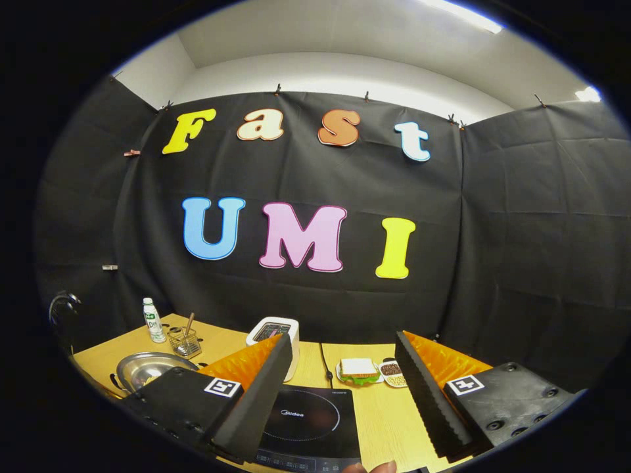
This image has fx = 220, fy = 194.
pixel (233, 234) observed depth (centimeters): 93.2
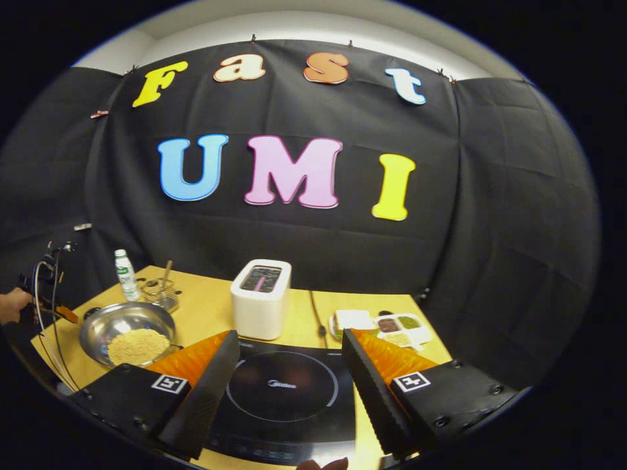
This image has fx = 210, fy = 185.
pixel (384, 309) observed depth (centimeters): 65.7
